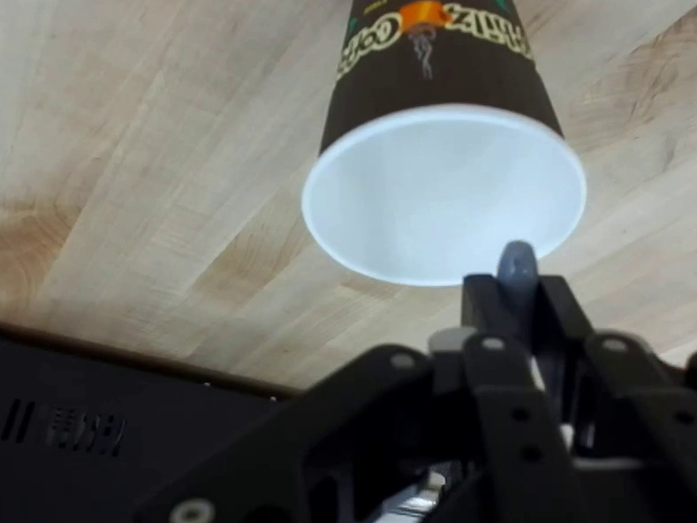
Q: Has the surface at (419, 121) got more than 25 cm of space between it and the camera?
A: nope
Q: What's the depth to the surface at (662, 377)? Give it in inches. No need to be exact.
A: around 4 in
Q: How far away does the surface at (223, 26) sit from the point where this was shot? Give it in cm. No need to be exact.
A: around 27 cm
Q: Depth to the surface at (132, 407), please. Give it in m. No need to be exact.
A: around 0.54 m
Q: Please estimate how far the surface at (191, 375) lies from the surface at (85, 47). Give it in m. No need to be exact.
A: around 0.38 m
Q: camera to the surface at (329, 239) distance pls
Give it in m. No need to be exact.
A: around 0.21 m
